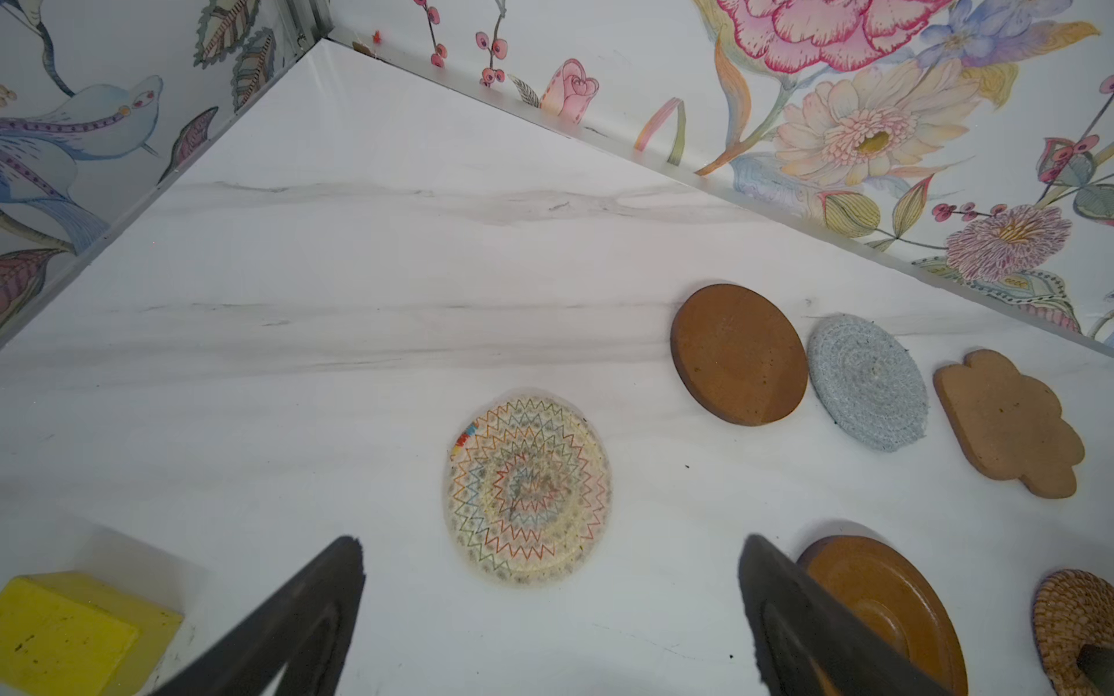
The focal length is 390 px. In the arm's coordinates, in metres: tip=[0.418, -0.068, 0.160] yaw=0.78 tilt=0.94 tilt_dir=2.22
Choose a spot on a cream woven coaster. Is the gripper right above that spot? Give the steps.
Cream woven coaster: pixel (528, 489)
Spot straight below the gripper: (506, 552)
Error right in the picture ≈ 0.012 m
Error up in the picture ≈ 0.032 m
Picture right, in the arm's axes = (cos(yaw), sin(yaw)) = (cos(0.78), sin(0.78)) = (0.711, 0.703)
Picture up, in the arm's axes = (-sin(yaw), cos(yaw)) = (-0.703, 0.711)
Move = error right × picture right + error up × picture up = 0.012 × (0.711, 0.703) + 0.032 × (-0.703, 0.711) = (-0.014, 0.031) m
Target = tip + move = (0.418, -0.068) + (-0.014, 0.031) = (0.404, -0.037) m
Distance to move = √((-0.014)² + 0.031²) = 0.034 m
Lined up (within 0.02 m)? 0.034 ≥ 0.02, so no
